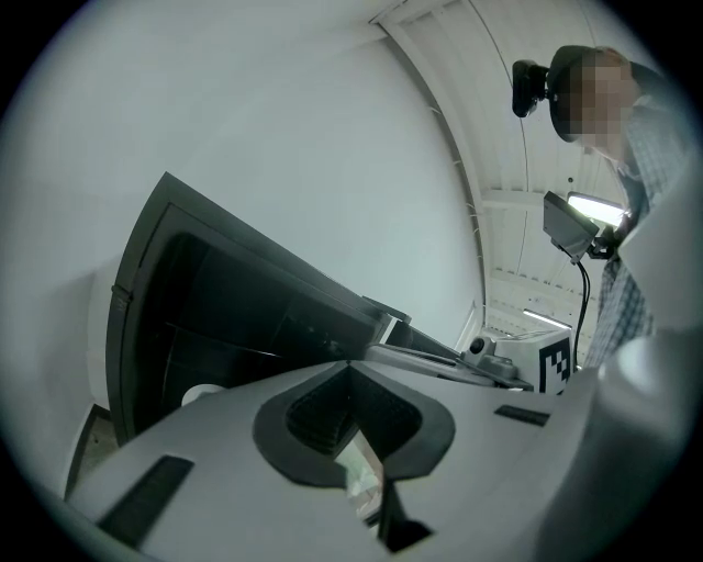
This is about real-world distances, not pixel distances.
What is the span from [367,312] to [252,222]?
1.614ft

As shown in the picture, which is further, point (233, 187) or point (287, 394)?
point (233, 187)

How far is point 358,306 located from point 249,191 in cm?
52.0

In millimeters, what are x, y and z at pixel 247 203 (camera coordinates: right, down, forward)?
(-342, -254, 458)

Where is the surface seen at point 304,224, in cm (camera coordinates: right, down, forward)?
(-18.6, -22.1, 60.8)

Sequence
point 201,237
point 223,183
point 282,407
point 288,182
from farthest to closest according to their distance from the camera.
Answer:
point 288,182 > point 223,183 > point 201,237 > point 282,407

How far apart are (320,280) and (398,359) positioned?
115mm

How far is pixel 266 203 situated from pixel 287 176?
0.412 feet

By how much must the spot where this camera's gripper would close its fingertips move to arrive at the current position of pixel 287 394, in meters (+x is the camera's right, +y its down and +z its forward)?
(-0.040, 0.001, -0.042)

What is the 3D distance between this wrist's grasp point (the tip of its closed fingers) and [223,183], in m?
0.603

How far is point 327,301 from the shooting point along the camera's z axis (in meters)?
0.199

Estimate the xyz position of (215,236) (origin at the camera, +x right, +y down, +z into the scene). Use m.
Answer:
(-0.111, -0.036, 0.109)

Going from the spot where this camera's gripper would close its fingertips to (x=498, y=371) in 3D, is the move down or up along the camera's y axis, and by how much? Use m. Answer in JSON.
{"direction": "down", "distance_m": 0.023}

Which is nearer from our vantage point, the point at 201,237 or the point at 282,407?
the point at 282,407

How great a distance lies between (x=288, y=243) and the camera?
0.587 meters

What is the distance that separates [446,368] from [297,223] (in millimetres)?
625

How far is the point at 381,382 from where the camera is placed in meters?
0.079

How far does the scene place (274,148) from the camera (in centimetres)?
44.3

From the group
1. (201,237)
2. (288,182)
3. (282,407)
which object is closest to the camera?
(282,407)

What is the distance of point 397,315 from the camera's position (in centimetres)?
28.6

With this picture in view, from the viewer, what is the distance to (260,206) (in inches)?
19.23

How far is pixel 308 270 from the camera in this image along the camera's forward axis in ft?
0.565

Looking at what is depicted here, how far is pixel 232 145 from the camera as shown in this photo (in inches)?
14.03

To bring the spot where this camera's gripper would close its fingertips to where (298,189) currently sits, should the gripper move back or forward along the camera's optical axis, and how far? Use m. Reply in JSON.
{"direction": "forward", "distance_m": 0.439}

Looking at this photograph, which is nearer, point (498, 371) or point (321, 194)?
point (498, 371)

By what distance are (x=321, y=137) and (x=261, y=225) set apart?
16.70 inches

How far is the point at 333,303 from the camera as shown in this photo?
0.205 m
